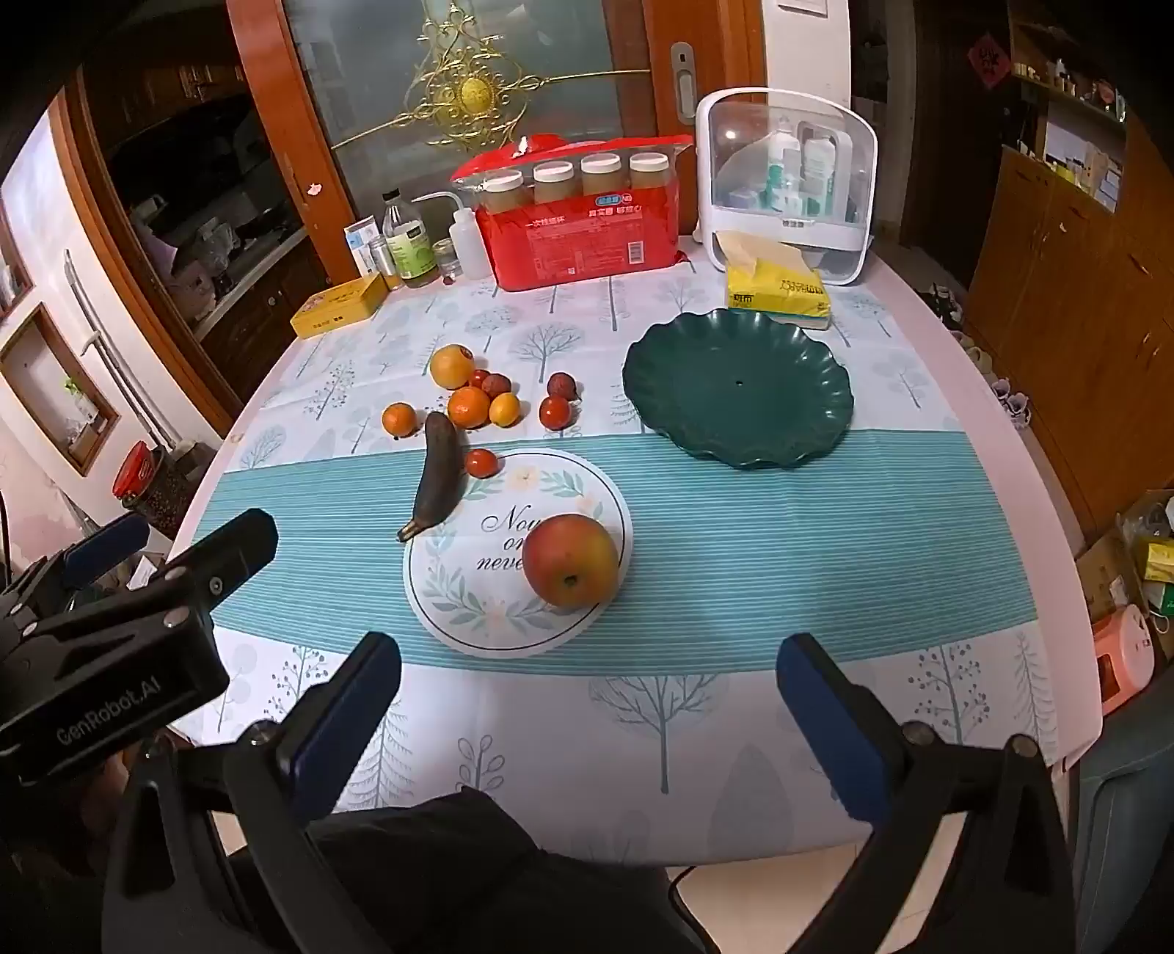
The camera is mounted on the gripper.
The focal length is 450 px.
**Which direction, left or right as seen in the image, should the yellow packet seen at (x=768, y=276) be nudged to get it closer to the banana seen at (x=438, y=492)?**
left

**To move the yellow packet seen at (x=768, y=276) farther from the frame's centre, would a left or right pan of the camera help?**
left

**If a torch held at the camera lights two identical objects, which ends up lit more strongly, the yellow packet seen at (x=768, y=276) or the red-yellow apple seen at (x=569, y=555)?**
the red-yellow apple

